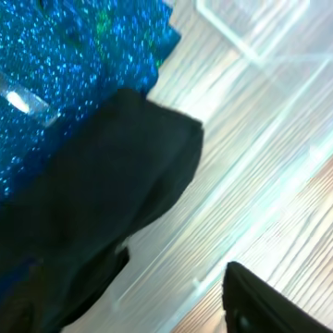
**Question:** Looking at the image, how far left or right of the fingertips is the black cloth at column 87, row 198?
**Answer:** Left by 1.0 inches

**Question:** What's the distance from my viewpoint to the black cloth at column 87, row 198?
**Answer:** Approx. 6.8 inches

